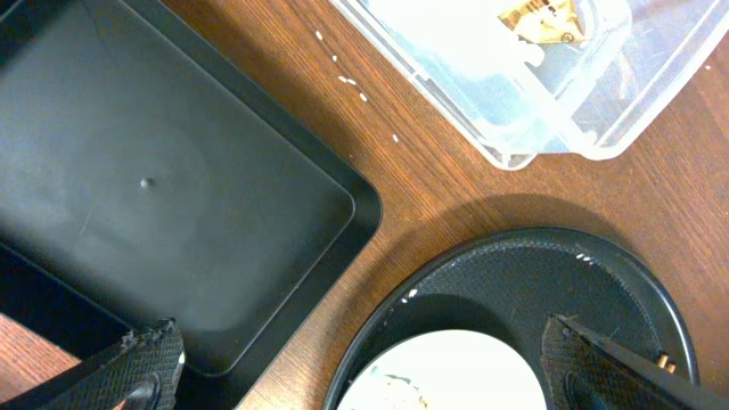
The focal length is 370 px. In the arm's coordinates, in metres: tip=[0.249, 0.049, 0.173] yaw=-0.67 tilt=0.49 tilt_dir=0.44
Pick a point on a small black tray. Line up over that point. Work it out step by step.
Small black tray: at (188, 214)
Going straight down, the gripper lands at: (305, 246)
Offset right in the picture ≈ -0.079 m
Offset up in the picture ≈ 0.023 m
Picture right, in the arm's axes = (cos(yaw), sin(yaw)) = (cos(-0.67), sin(-0.67)) = (0.784, -0.621)
Picture up, in the arm's axes = (-sin(yaw), cos(yaw)) = (0.621, 0.784)
Move = offset right * picture right + offset up * picture up = -0.079 * (0.784, -0.621) + 0.023 * (0.621, 0.784) = (-0.048, 0.067) m
New position = tip + move = (0.249, 0.049) + (-0.048, 0.067) = (0.201, 0.116) m
Distance to move = sqrt((-0.048)^2 + 0.067^2) = 0.082 m
Lined up already (within 0.02 m)? 0.082 >= 0.02, so no
